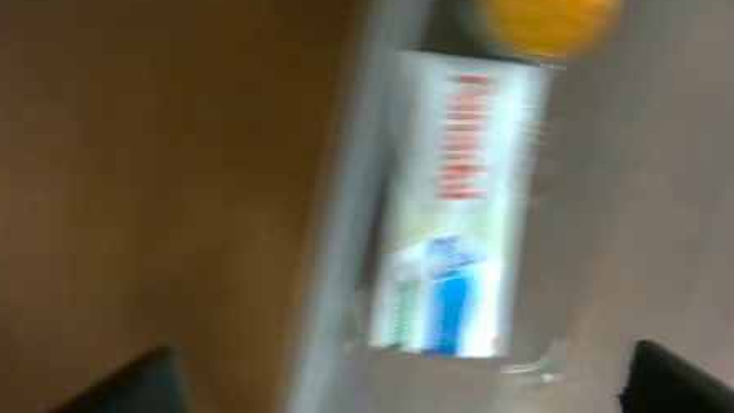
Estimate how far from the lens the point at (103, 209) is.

10.2 in.

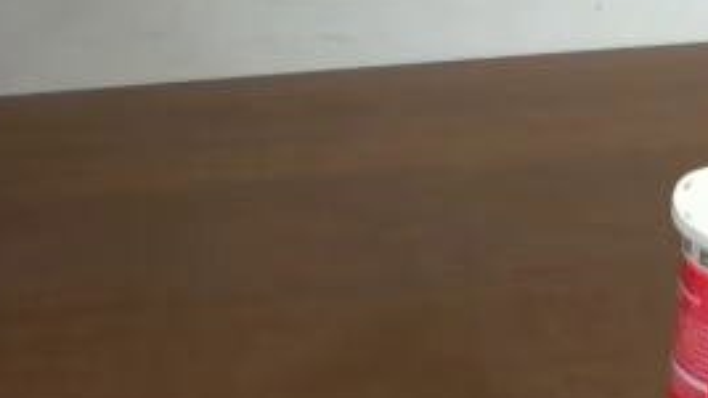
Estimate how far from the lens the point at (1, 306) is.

16.9 in.

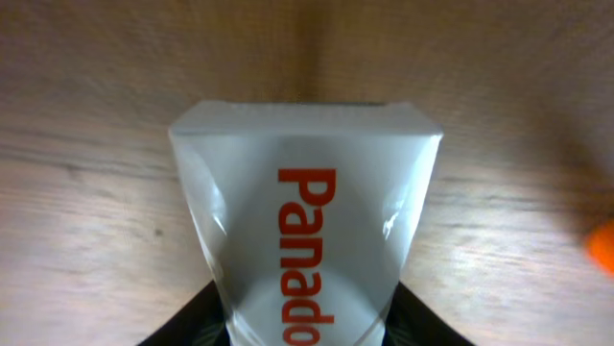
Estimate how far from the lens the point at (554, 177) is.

4.8 in.

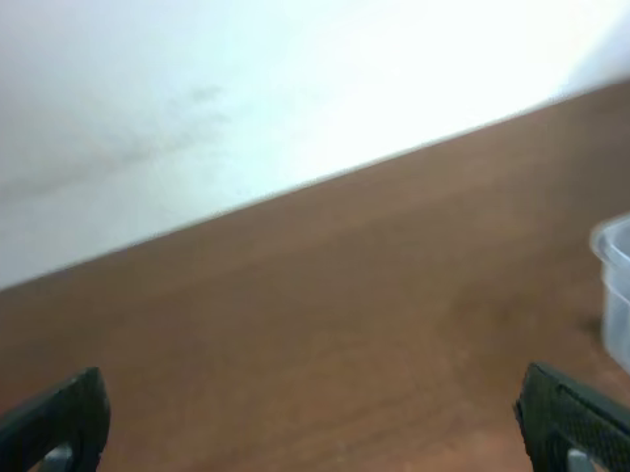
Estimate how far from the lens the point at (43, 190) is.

22.6 in.

